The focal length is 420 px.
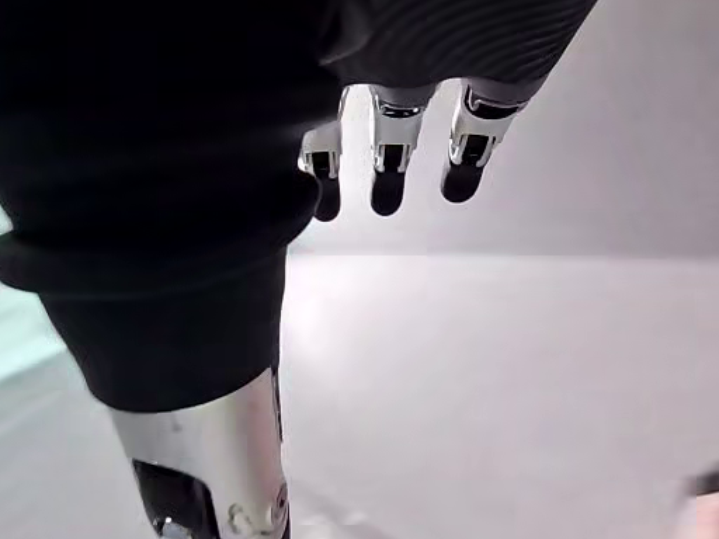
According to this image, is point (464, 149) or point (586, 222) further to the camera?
point (586, 222)

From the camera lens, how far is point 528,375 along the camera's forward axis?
0.670 metres

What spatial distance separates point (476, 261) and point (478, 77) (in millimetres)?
1035

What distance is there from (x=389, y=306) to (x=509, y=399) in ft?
1.319

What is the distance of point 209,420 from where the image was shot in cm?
8.8

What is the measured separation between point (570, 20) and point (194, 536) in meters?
0.126

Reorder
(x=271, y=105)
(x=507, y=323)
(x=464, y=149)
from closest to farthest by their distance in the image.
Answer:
(x=271, y=105) → (x=464, y=149) → (x=507, y=323)

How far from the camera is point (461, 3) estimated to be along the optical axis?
0.064m

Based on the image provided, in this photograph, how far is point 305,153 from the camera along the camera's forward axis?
0.458 feet

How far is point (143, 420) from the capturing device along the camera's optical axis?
6.1 centimetres

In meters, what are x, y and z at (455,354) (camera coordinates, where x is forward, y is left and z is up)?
(0.768, -0.172, -0.152)

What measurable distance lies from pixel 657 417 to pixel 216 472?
0.617 m

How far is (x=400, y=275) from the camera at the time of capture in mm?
1126

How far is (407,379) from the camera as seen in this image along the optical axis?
733mm

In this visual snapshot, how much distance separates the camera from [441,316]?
0.897 m

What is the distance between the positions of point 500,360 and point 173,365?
0.725m

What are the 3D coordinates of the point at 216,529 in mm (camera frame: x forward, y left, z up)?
(84, 30, -55)

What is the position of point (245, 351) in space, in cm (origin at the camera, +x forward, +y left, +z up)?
(6.8, 1.9, -1.3)

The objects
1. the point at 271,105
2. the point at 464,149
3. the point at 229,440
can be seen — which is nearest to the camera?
the point at 271,105

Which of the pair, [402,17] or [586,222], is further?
[586,222]

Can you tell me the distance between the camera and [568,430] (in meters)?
0.557

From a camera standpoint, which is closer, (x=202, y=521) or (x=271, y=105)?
(x=271, y=105)

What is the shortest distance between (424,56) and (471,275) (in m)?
0.985
